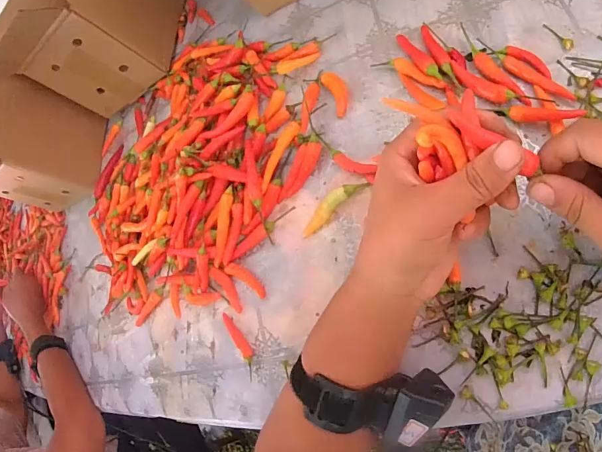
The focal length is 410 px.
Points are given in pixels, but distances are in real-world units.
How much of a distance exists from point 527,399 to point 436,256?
0.13 metres

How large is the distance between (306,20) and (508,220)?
30.5 centimetres

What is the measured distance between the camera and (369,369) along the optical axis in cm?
23.3

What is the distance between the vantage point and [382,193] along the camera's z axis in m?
0.21

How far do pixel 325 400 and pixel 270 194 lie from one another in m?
0.19

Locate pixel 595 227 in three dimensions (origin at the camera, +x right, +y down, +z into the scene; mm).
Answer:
(142, 0, 160)

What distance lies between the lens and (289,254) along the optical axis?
351mm

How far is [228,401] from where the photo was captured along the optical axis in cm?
35.8

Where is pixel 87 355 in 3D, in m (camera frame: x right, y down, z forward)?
(-0.325, 0.179, 0.518)

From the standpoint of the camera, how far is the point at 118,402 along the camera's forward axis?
46.1cm

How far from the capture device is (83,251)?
0.57 m

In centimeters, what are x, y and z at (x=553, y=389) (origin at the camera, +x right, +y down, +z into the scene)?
(16.3, 11.1, 21.6)

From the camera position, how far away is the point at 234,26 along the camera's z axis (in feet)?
1.55

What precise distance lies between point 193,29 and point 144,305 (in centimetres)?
38.5

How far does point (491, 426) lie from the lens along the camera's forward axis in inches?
18.64

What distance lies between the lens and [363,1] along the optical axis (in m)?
0.37
